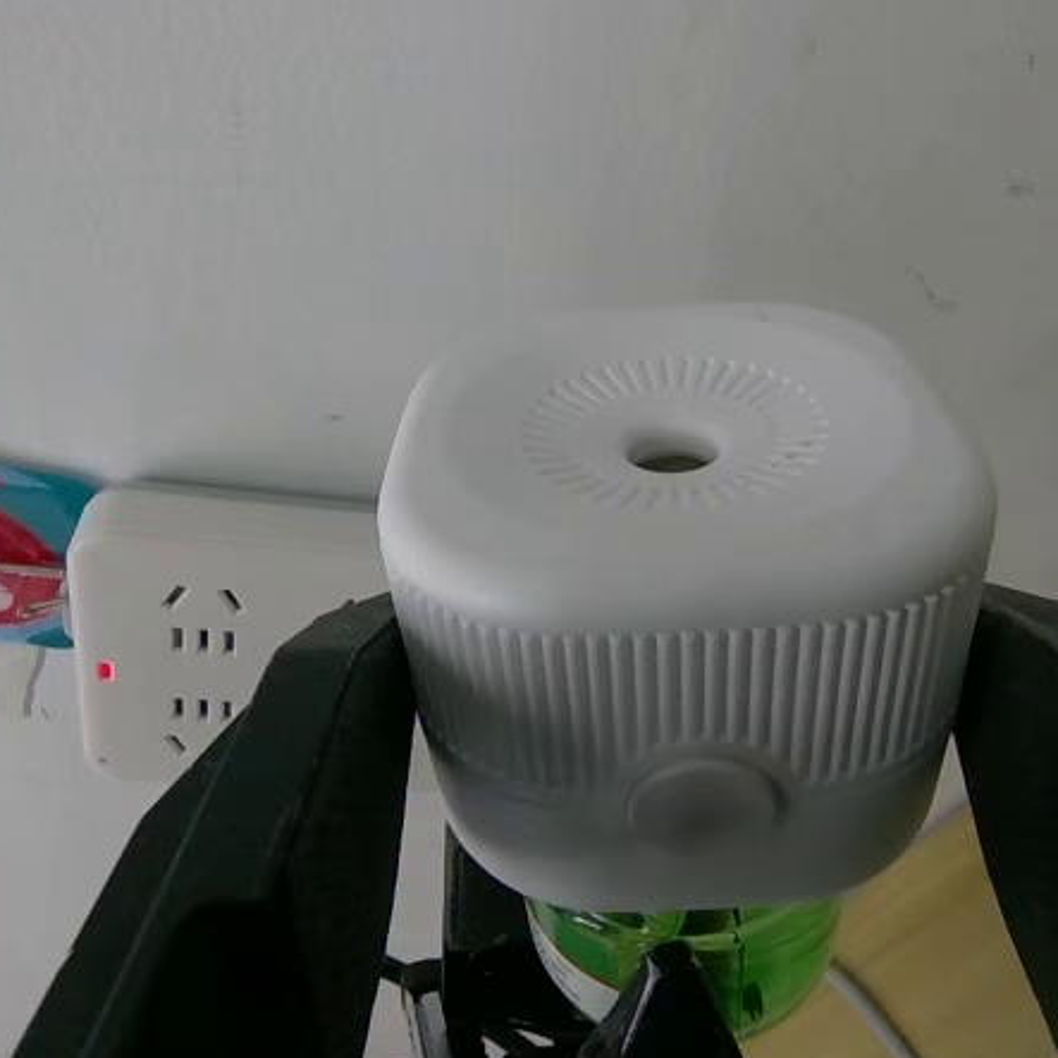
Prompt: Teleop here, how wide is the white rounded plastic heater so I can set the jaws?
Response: around 0.050 m

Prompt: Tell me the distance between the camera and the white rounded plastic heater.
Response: around 0.072 m

